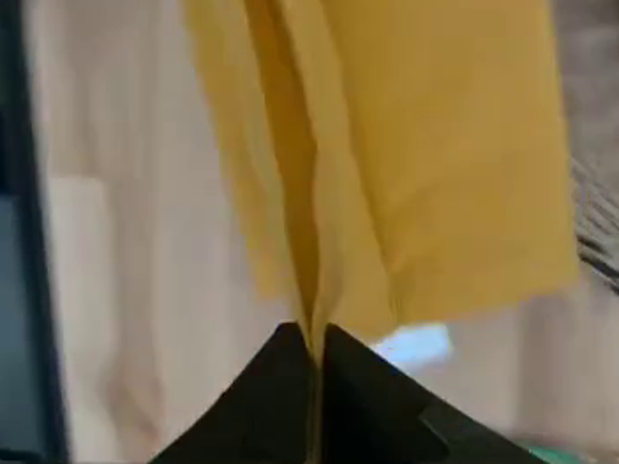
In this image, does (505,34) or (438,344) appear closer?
(505,34)

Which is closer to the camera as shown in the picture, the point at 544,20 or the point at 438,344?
the point at 544,20

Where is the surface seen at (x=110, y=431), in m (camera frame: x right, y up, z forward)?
(-0.108, -0.108, 0.298)

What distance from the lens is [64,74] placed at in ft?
0.876

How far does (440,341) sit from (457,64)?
0.415 feet

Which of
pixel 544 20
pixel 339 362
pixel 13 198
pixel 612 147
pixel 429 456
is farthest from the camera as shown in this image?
pixel 13 198

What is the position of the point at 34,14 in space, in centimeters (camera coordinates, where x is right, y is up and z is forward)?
(-13.2, 10.4, 26.4)

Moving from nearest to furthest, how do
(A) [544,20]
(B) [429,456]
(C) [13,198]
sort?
(B) [429,456]
(A) [544,20]
(C) [13,198]

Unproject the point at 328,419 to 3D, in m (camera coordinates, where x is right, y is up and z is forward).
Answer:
(0.003, -0.029, 0.087)

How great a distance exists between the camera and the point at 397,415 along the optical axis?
0.069m

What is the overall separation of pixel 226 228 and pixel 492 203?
125 millimetres

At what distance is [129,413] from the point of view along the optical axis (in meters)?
0.294

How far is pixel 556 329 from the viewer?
25.2 centimetres

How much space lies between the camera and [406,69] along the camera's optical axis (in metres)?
0.189

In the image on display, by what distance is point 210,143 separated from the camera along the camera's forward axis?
0.858 feet

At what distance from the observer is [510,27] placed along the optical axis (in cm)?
18.7

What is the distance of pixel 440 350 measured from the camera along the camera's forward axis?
262mm

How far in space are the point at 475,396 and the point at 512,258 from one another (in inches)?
3.89

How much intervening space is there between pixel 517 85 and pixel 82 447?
277mm

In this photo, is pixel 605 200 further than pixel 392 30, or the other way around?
pixel 605 200

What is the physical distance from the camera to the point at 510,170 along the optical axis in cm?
18.9

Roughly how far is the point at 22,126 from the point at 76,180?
4.1 centimetres

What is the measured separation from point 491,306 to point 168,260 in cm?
15.3
